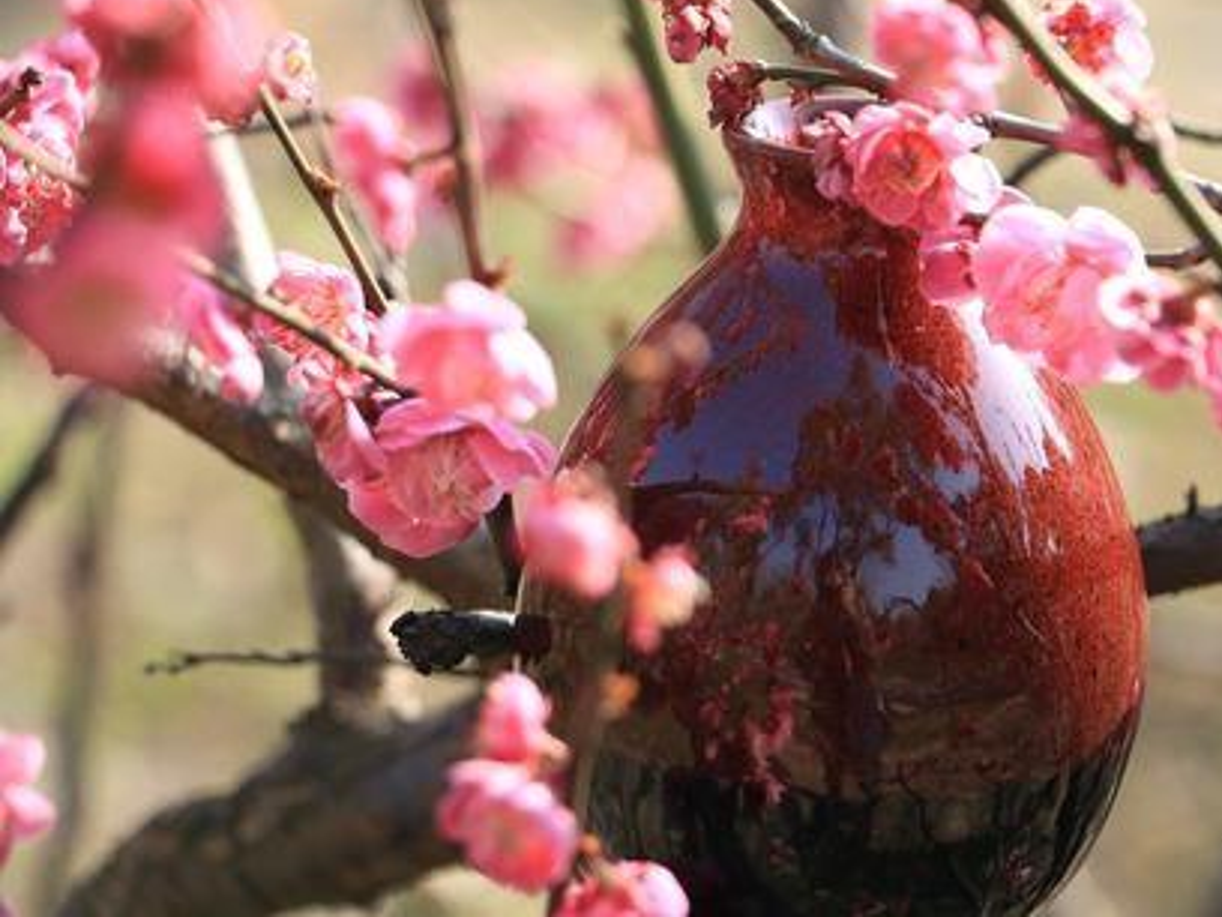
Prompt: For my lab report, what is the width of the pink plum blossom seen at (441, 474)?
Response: The width of the pink plum blossom seen at (441, 474) is 26mm.

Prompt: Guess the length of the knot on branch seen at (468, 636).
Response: The overall length of the knot on branch seen at (468, 636) works out to 20mm.

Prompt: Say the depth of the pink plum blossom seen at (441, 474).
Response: Looking through the camera, the pink plum blossom seen at (441, 474) is about 447mm away.

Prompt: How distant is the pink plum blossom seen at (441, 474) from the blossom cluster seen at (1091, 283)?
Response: distance from the blossom cluster seen at (1091, 283) to the pink plum blossom seen at (441, 474) is roughly 85mm

